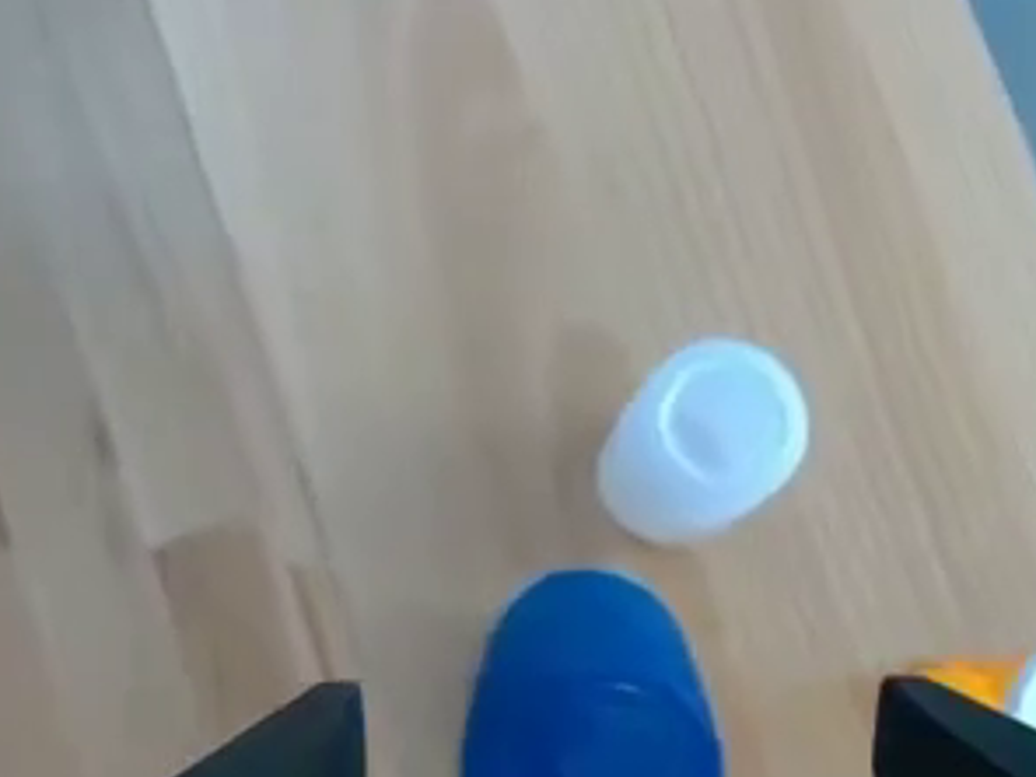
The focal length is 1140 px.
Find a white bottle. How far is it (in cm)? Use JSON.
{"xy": [705, 446], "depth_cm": 20.5}
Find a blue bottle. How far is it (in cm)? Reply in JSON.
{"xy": [589, 743], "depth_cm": 17.0}
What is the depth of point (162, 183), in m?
0.416
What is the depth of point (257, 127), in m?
0.270
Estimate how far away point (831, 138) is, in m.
0.280
